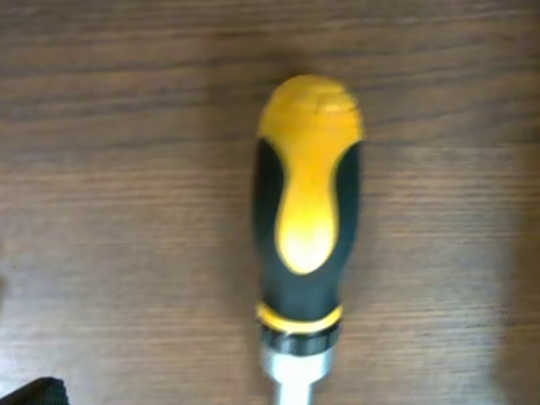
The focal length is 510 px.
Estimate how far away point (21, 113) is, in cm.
14.2
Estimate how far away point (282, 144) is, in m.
0.121
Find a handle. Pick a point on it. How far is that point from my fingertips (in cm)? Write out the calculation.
Where the fingertips would meet: pixel (308, 402), depth ~ 9.5 cm
Handle: pixel (310, 121), depth ~ 11.9 cm
Forward = object depth - fingertip depth = 11.9 - 9.5 = 2.4 cm
Right of the fingertips ~ 0.0 cm
Down from the fingertips ~ -5.8 cm
Straight-line distance = sqrt(forward**2 + right**2 + down**2) = sqrt(2.4**2 + 0.0**2 + (-5.8)**2) = 6.3 cm
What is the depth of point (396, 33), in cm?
14.2
